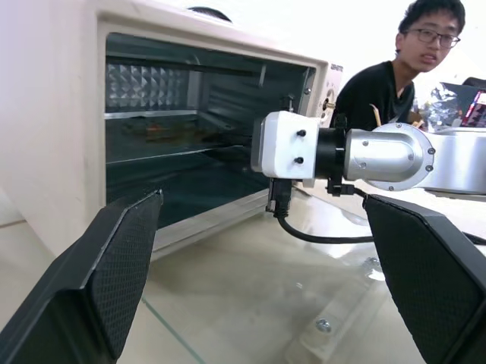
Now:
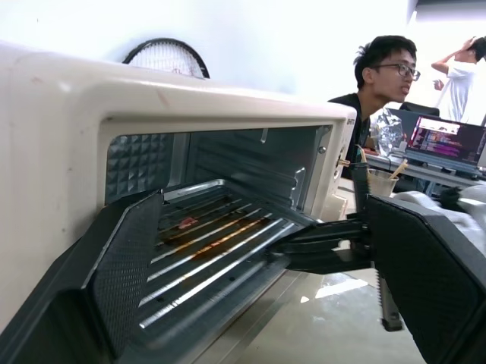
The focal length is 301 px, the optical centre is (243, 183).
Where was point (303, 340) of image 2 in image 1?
[278, 248]
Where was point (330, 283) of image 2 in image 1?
[320, 219]
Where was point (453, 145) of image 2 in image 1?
out of view
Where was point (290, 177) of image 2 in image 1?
hidden
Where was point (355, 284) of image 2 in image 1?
[344, 222]
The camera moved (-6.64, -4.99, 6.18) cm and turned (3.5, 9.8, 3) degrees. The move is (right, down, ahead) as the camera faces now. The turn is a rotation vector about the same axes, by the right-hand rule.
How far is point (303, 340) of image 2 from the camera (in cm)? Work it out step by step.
Match in image 1: (278, 248)
Lens distortion: small
With the camera's turn undone = (278, 248) rotated by (-3.5, -9.8, -3) degrees = (230, 266)
Shift in y = 266 - 340 = -74 px
Pixels from centre = 266 - 183 = 83 px
Depth = (focal length × move down - pixels from centre × move ahead) / shift = (301 × (-4.99) - 83 × 6.18) / (-74) = (-1501.99 - 512.94) / (-74) = -2014.93 / (-74) = 27.2 cm
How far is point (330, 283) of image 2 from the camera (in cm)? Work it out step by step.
Match in image 1: (320, 219)
Lens distortion: small
With the camera's turn undone = (320, 219) rotated by (-3.5, -9.8, -3) degrees = (270, 234)
Shift in x = 270 - 330 = -60 px
Pixels from centre = 270 - 243 = 27 px
Depth = (focal length × move right - pixels from centre × move ahead) / shift = (301 × (-6.64) - 27 × 6.18) / (-60) = (-1998.64 - 166.86) / (-60) = -2165.5 / (-60) = 36.1 cm
